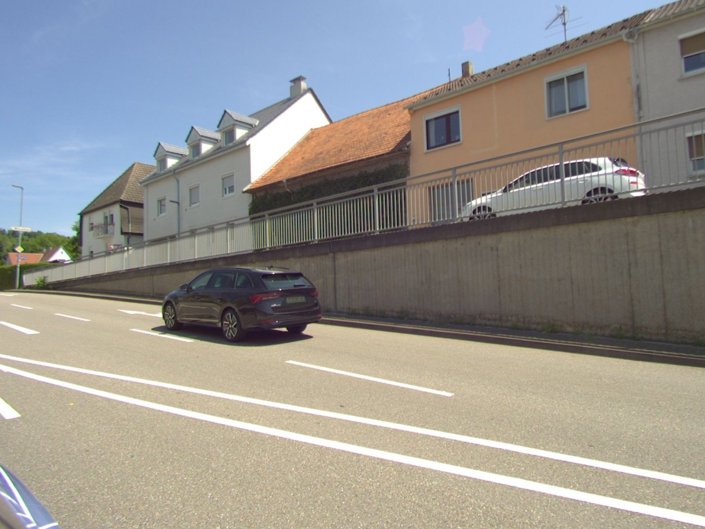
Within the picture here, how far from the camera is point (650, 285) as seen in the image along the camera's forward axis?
7647 mm

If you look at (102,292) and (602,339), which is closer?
(602,339)

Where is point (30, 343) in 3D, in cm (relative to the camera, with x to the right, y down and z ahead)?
(-659, 156, 966)

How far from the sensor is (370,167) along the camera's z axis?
70.2ft

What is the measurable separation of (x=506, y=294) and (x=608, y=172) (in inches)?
128

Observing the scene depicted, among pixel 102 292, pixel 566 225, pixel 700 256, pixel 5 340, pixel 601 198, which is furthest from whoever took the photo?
pixel 102 292

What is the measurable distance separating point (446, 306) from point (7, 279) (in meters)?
55.6

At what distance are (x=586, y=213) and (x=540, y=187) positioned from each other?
6.37 feet

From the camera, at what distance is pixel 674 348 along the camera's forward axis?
6.98 metres

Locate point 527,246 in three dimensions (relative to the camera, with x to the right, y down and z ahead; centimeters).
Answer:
(359, -36, 916)

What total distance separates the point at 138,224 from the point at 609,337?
39.0 m

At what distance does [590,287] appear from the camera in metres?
8.30

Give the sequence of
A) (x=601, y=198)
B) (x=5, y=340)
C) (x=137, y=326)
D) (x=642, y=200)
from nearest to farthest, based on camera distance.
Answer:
(x=642, y=200)
(x=601, y=198)
(x=5, y=340)
(x=137, y=326)

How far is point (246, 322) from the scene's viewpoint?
8651 millimetres

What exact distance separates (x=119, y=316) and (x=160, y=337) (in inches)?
220

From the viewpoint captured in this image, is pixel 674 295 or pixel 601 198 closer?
pixel 674 295

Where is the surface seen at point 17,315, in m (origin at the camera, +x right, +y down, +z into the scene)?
(-11.07, 1.63, 15.62)

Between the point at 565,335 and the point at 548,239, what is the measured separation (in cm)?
183

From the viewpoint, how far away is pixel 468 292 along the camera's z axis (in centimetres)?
1006

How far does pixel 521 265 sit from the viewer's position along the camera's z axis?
9.27 meters

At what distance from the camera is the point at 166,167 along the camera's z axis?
34356 millimetres

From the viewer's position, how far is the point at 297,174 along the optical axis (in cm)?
2423

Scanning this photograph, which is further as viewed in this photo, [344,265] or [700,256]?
[344,265]
